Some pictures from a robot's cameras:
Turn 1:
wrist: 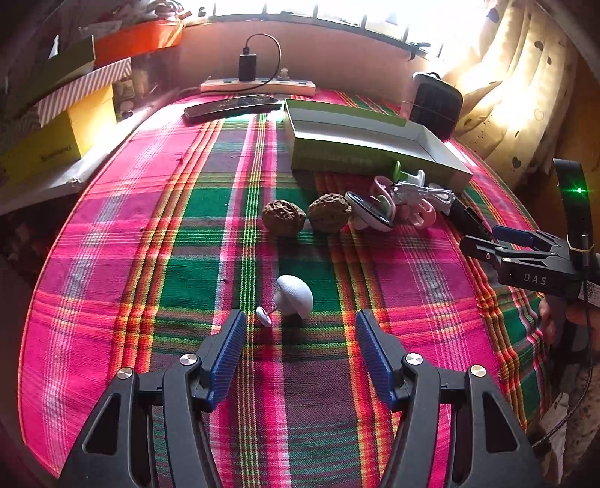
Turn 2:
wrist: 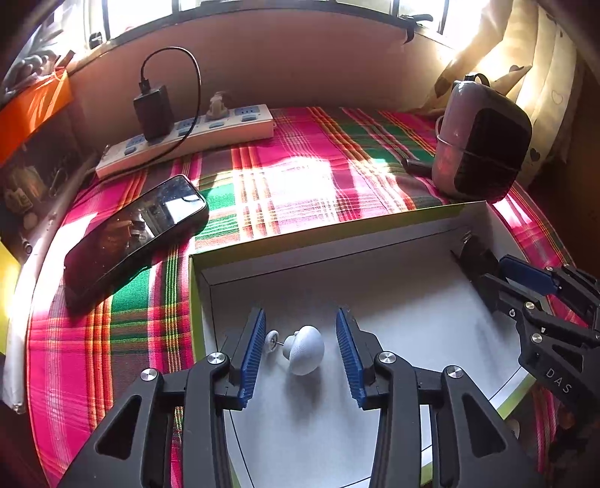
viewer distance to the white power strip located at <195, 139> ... 23.3 cm.
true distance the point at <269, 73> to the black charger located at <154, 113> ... 22.3 cm.
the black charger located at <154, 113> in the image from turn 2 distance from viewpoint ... 20.3 cm.
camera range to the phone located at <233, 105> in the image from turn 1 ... 30.5 cm.
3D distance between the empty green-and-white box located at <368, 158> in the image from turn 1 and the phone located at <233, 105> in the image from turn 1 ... 24.7 cm.
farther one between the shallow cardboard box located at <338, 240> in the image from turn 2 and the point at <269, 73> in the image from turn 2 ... The point at <269, 73> in the image from turn 2.
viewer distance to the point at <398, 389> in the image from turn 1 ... 6.3 cm.
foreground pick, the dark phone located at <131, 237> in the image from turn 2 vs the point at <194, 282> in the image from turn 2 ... The point at <194, 282> in the image from turn 2.
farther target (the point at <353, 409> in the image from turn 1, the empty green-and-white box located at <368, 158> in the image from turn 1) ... The empty green-and-white box located at <368, 158> in the image from turn 1.
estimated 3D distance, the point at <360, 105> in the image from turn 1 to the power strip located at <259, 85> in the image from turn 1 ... 23.6 cm.
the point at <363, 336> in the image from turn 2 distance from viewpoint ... 9.0 cm.
